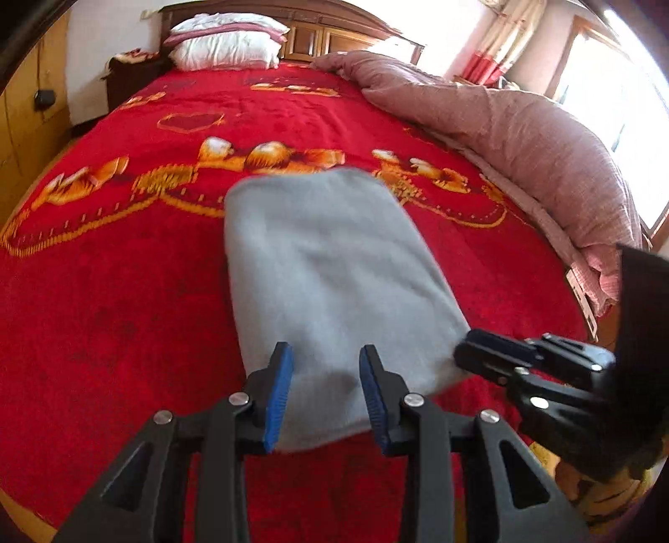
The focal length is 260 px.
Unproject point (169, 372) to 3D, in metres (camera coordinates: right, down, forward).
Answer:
(-0.096, 0.054, 0.132)

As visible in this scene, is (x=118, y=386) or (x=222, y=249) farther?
(x=222, y=249)

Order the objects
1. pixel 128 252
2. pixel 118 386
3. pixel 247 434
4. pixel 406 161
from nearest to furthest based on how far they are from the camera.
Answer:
pixel 247 434, pixel 118 386, pixel 128 252, pixel 406 161

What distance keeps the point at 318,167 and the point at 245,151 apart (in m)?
0.105

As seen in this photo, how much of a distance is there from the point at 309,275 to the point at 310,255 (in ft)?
0.055

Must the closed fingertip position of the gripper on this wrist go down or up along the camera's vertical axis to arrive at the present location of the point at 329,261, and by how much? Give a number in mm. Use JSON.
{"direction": "up", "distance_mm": 51}

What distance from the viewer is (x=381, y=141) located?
44.1 cm

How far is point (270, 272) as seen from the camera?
5.99 inches

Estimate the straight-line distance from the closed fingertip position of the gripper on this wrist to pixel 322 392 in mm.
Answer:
21

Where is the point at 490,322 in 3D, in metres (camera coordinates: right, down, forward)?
(0.170, 0.037, 0.218)

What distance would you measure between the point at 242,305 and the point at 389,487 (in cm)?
14.8

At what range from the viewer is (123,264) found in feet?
0.545

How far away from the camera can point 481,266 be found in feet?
0.877

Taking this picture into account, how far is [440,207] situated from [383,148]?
0.180 metres

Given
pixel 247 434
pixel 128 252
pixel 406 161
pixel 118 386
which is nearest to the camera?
pixel 247 434

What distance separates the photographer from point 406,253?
0.191 m

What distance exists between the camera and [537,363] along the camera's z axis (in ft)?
0.428

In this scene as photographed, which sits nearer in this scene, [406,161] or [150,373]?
[150,373]

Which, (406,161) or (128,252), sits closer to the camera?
(128,252)

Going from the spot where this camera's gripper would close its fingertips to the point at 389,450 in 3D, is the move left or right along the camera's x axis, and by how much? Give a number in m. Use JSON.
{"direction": "right", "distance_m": 0.020}

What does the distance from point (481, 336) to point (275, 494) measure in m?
0.166

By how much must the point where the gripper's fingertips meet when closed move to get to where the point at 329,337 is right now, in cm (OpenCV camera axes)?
(0.4, -0.6, 0.9)

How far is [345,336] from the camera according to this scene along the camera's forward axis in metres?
0.143

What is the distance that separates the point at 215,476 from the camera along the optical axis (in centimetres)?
4.4

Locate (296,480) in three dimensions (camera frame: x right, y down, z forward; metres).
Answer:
(-0.016, 0.114, 0.117)

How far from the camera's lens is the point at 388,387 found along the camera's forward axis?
0.085 meters

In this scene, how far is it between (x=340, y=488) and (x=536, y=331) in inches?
11.10
